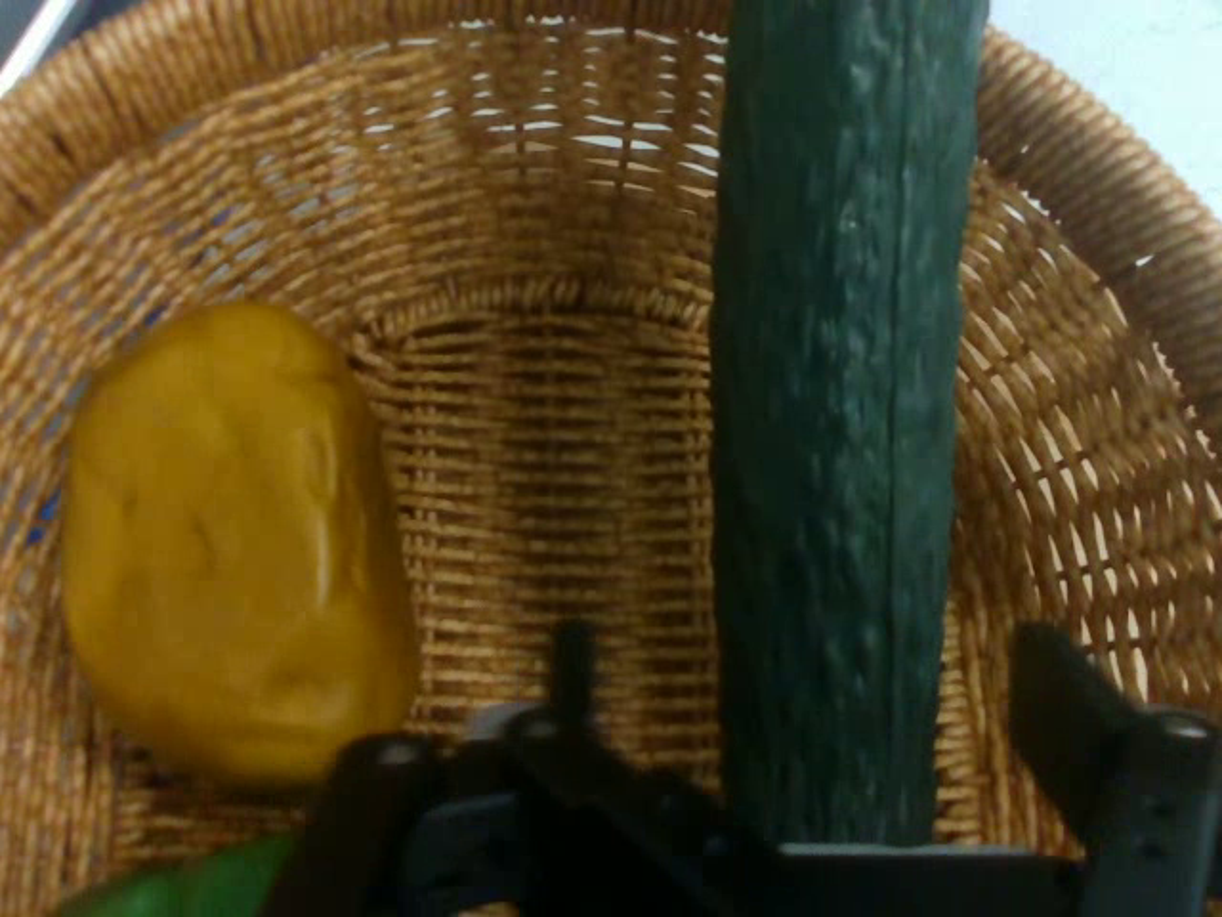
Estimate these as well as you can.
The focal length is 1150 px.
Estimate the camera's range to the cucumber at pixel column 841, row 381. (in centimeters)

17 centimeters

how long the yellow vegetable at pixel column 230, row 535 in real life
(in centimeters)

9 centimeters

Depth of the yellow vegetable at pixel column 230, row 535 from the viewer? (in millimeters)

201 millimeters

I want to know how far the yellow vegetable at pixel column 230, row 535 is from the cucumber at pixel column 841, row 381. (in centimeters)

11 centimeters

